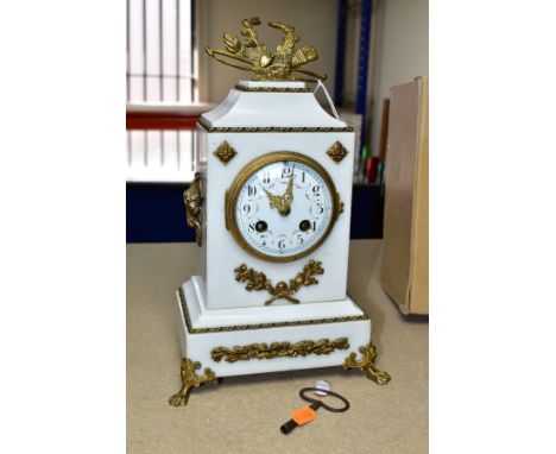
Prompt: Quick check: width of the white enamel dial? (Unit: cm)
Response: about 10.4 cm

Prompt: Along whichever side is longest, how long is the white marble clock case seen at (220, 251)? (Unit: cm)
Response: about 27.1 cm

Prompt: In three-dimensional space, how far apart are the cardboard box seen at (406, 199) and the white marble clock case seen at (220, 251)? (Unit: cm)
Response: about 25.3 cm

